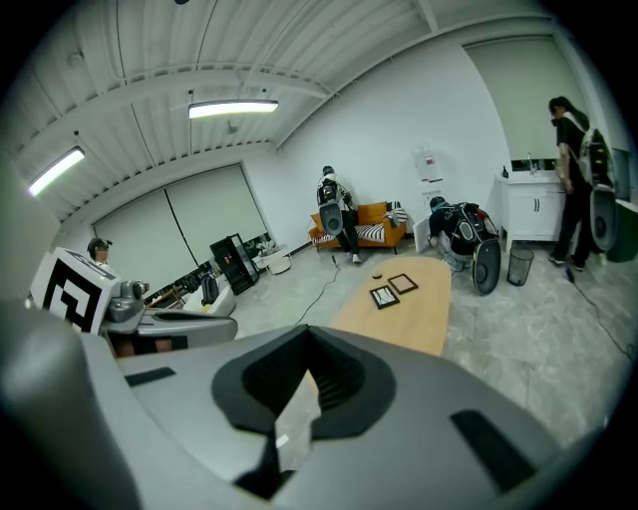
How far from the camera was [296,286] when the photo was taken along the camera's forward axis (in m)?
2.097

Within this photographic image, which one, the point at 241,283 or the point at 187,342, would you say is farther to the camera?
the point at 241,283

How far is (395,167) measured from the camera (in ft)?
5.830

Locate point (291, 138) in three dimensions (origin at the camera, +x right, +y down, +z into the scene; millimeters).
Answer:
(-477, -2494, 2756)

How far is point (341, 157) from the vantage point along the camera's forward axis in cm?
226.2

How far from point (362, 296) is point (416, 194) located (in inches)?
71.61

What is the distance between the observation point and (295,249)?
363.9cm

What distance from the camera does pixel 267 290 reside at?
2.289 m

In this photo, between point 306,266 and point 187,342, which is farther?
point 306,266

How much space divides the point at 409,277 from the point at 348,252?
1572 mm

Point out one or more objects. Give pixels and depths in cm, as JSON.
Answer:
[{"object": "table", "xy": [411, 311], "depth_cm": 56.0}]

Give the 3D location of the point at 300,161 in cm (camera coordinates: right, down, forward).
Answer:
(-28.0, -196.8, 288.6)

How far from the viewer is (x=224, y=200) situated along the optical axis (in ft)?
8.913

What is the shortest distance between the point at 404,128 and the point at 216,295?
3523mm

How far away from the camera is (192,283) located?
2348 millimetres

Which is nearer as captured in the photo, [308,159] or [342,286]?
[342,286]

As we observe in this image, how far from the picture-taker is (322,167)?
260.8 cm

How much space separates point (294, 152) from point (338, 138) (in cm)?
115.5
